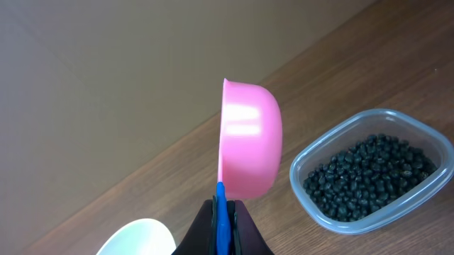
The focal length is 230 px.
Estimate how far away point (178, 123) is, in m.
0.565
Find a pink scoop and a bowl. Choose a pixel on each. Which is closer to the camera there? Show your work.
Pink scoop: pixel (251, 121), depth ≈ 10.1 cm
Bowl: pixel (377, 120), depth ≈ 29.6 cm
Depths: 10.1 < 29.6
Closer to the camera: pink scoop
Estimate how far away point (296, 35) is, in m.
0.541
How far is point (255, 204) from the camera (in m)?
0.375
